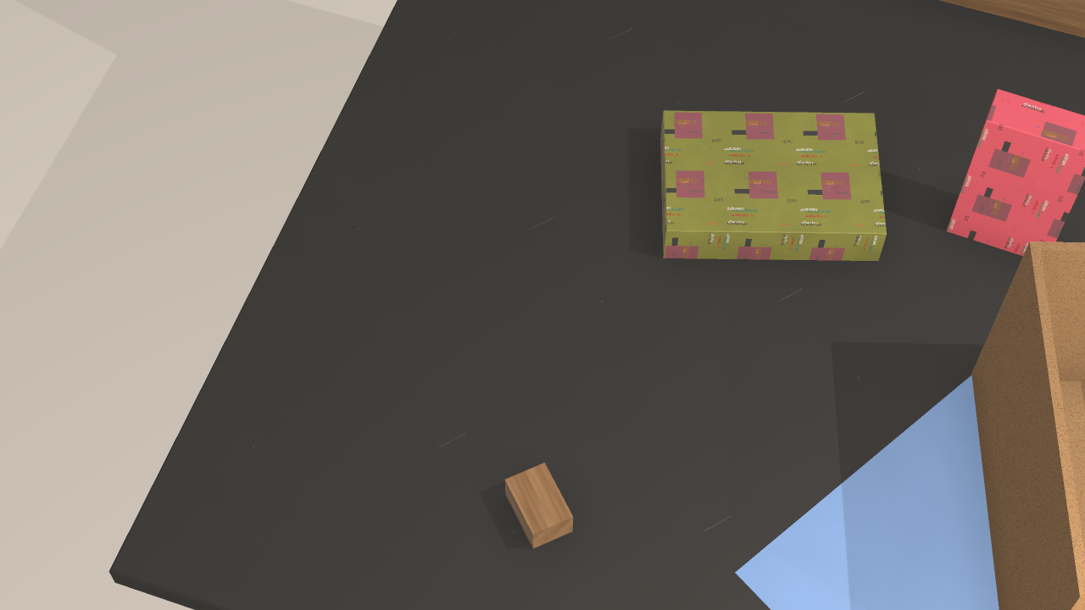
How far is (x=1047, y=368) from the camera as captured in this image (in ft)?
4.42

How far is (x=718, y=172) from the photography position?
1.65 m

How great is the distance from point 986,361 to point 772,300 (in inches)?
8.07

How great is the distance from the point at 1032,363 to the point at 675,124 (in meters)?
0.44

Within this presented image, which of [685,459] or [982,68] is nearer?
[685,459]

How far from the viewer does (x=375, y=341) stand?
63.39 inches

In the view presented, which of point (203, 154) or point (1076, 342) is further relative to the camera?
point (203, 154)

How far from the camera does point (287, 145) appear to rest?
263.4 cm

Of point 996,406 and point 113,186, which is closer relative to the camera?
point 996,406

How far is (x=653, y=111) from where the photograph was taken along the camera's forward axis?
1744 mm

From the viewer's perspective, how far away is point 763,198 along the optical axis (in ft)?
5.36

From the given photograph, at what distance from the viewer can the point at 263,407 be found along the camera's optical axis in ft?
5.17

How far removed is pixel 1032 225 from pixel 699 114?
0.33 m

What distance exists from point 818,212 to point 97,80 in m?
1.44

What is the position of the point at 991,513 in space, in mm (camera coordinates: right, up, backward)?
(384, -179, -1511)

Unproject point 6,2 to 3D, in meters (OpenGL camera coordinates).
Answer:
(-0.844, 0.477, -2.775)

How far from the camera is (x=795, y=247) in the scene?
5.367ft
